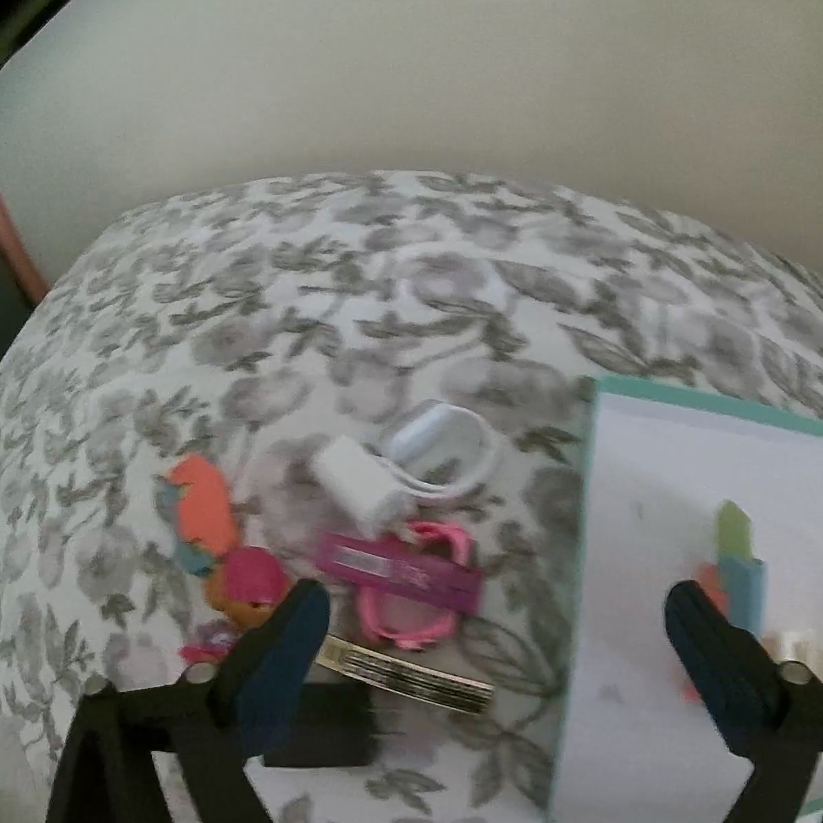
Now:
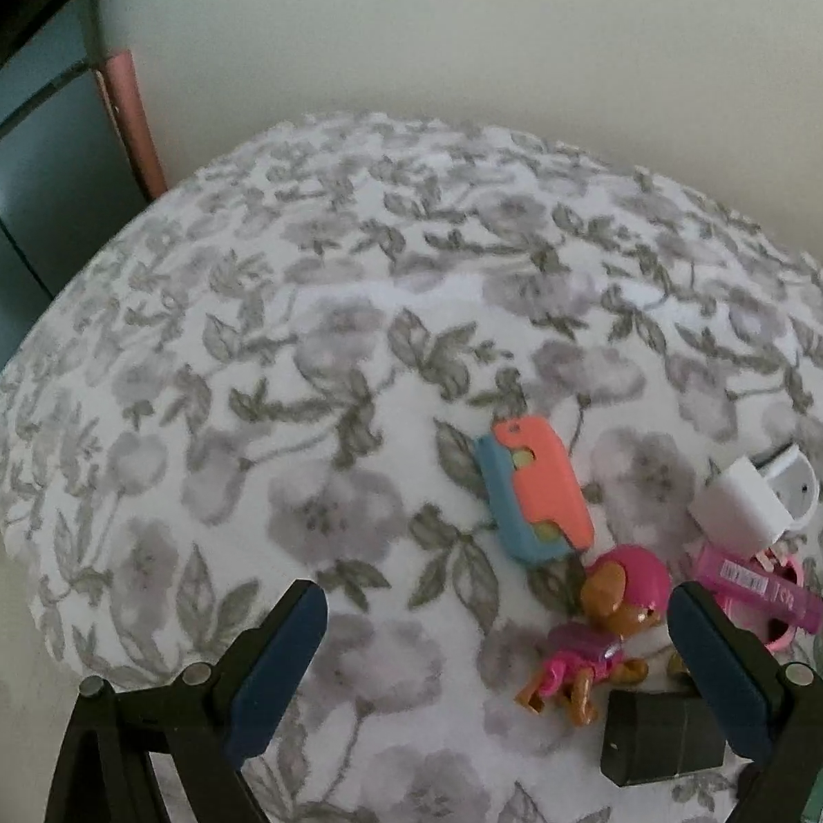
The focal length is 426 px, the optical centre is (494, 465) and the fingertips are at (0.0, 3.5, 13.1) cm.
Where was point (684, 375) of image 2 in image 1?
[350, 368]
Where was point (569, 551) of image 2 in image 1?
[211, 560]
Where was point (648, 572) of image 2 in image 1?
[255, 570]
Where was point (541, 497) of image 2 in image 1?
[193, 520]
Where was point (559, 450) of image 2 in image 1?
[213, 478]
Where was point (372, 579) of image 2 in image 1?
[126, 605]
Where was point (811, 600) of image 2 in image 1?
[455, 575]
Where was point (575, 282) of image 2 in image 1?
[263, 317]
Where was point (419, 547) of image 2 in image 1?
[146, 576]
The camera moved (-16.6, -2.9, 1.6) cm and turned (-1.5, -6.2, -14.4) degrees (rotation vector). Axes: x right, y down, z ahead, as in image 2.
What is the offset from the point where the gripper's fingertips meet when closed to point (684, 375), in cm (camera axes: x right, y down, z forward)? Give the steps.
In image 1: (350, 368)
Lens distortion: too large to triangulate
Depth by eye ≈ 24.8 cm
Right of the camera ≈ 12.1 cm
Down from the camera ≈ -5.8 cm
From the fingertips = (right, down, depth) - fingertips = (12.1, -5.8, 24.8) - (0.0, 3.5, 13.1) = (12.1, -9.3, 11.7) cm
Is that point where the fingertips would close? no
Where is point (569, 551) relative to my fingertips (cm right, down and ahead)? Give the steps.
In image 1: (211, 560)
Lens distortion: too large to triangulate
Depth by eye ≈ 18.1 cm
Right of the camera = (x - centre x) · depth / focal length = (569 - 494) · 18.1 / 426 = 3.2 cm
Down from the camera = (y - centre y) · depth / focal length = (551 - 465) · 18.1 / 426 = 3.7 cm
From the fingertips = (right, down, depth) - fingertips = (3.2, 3.7, 18.1) - (0.0, 3.5, 13.1) = (3.2, 0.2, 5.0) cm
Is that point where the fingertips would close? no
